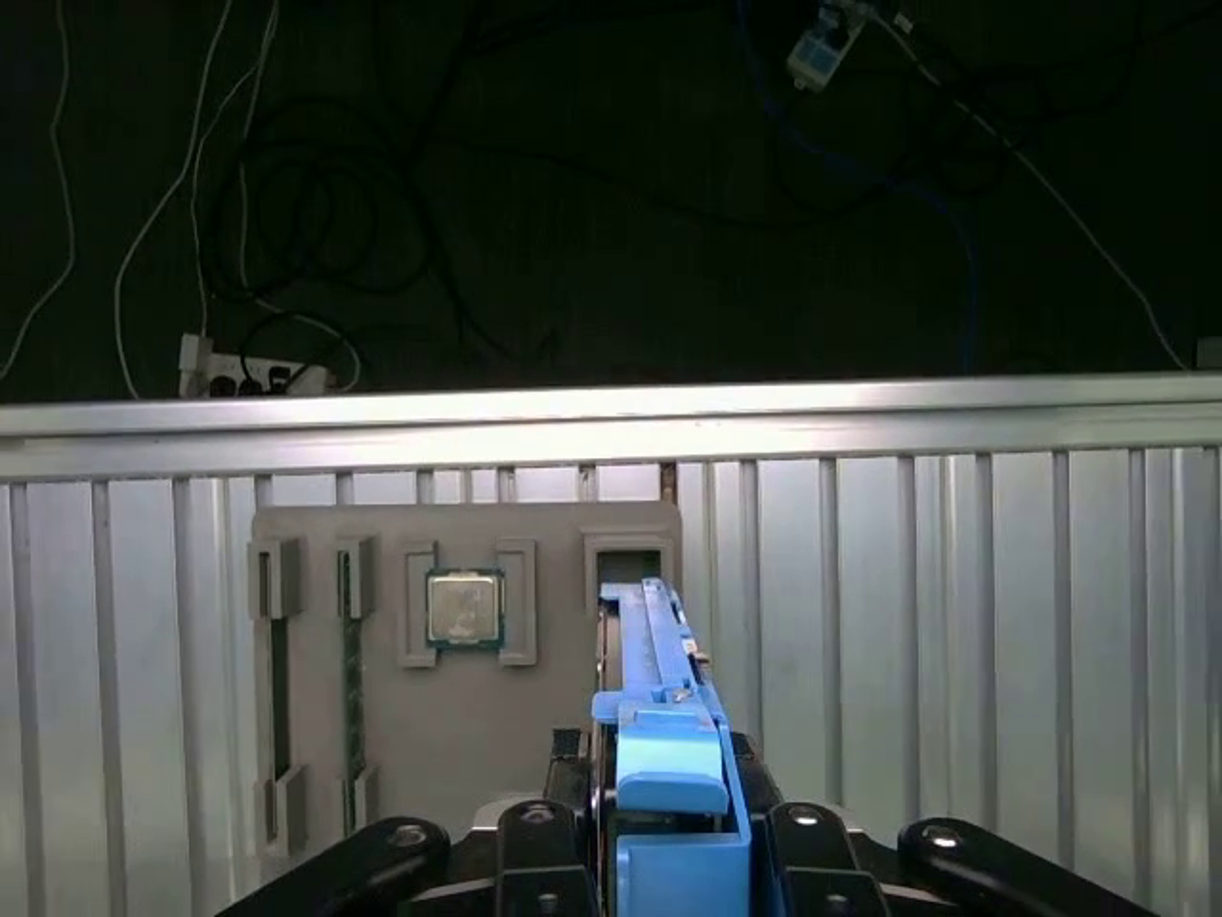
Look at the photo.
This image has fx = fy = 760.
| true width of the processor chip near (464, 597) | 3.4 centimetres |
